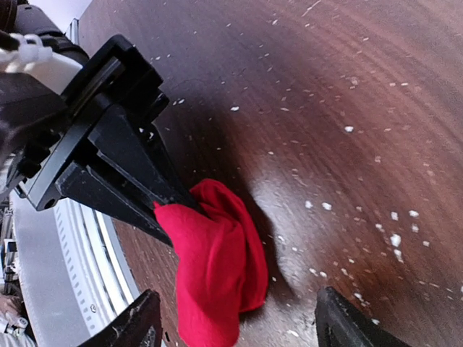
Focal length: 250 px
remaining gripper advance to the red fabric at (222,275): 1.9cm.
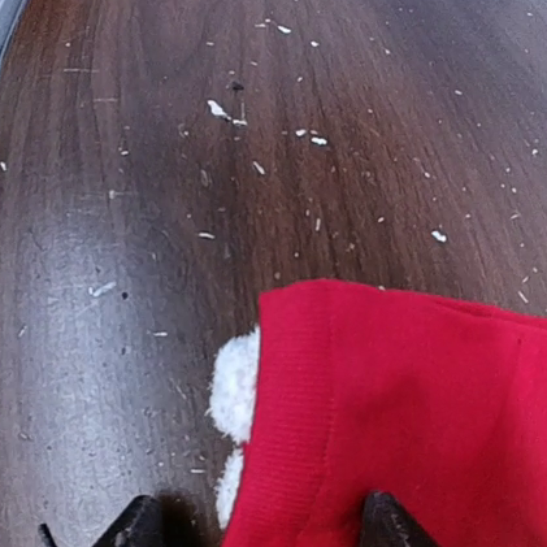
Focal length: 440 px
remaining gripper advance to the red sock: 1.1cm.
